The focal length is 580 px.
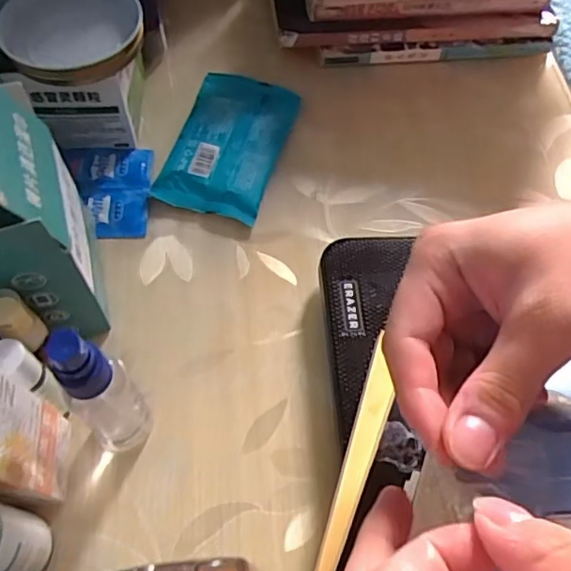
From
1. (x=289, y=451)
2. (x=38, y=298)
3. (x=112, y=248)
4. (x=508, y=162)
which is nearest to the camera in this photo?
(x=38, y=298)

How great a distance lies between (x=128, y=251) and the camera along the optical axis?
15.86 inches

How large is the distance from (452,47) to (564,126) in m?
0.12

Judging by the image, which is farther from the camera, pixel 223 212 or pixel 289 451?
pixel 223 212

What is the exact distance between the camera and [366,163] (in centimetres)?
44.8

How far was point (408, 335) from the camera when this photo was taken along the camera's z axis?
8.59 inches

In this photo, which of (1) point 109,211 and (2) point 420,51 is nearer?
(1) point 109,211

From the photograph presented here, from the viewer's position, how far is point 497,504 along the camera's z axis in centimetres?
18.3

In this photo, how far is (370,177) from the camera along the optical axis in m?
0.44

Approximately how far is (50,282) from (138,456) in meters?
0.12

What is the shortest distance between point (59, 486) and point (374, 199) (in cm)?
27.8

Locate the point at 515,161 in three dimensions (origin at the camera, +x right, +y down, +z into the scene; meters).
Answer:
(0.183, -0.099, 0.456)

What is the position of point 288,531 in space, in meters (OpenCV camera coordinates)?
(0.002, 0.135, 0.327)

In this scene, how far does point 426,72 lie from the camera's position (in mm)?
497

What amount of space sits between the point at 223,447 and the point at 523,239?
216 millimetres

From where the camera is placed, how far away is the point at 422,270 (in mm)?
224

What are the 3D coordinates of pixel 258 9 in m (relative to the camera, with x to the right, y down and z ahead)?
(-0.025, -0.260, 0.532)

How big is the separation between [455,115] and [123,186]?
281 millimetres

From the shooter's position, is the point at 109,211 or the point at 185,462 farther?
the point at 109,211

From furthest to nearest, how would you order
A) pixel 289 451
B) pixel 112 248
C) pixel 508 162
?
pixel 508 162 > pixel 112 248 > pixel 289 451

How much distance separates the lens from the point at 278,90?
1.521ft

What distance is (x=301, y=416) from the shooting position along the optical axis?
0.36 metres

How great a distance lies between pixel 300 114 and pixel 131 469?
11.49 inches
